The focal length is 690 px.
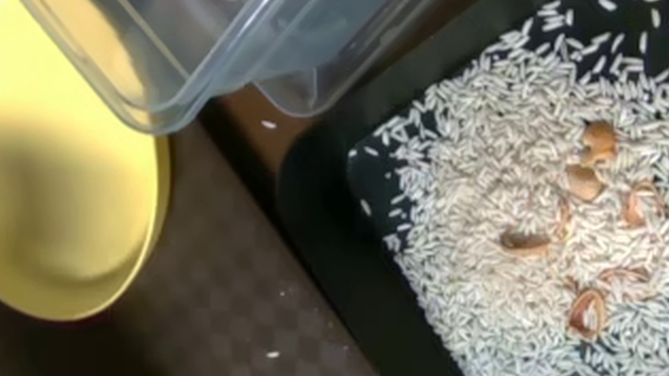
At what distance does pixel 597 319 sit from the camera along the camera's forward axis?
25.3cm

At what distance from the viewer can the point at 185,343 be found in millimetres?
353

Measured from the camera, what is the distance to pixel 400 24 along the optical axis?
0.860ft

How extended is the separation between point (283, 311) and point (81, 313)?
11.8cm

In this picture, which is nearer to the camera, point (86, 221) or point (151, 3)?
point (151, 3)

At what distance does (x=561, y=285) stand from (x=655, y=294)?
0.106ft

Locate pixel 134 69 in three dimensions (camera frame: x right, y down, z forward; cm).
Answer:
(-6.2, -3.7, 21.7)

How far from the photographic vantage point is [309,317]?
1.030ft

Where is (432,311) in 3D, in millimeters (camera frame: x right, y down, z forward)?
(40, 51, 284)

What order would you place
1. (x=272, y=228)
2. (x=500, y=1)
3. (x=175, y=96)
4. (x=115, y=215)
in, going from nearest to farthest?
(x=175, y=96) → (x=500, y=1) → (x=272, y=228) → (x=115, y=215)

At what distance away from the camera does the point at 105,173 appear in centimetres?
35.2

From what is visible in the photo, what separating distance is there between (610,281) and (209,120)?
7.27 inches

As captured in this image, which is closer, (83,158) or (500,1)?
(500,1)

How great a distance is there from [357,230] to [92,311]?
0.526 ft

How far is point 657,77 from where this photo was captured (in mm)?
228

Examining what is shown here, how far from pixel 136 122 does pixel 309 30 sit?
0.220 feet

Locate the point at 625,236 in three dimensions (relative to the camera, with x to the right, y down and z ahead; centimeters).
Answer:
(10.3, 1.7, 24.2)

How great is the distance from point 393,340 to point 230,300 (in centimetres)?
9.2

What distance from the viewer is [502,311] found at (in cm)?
27.0

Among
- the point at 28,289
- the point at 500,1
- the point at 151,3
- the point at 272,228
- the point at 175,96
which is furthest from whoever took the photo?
the point at 28,289

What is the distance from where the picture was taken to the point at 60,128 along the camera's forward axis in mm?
360

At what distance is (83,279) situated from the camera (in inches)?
14.76

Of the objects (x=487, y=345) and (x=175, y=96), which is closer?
(x=175, y=96)
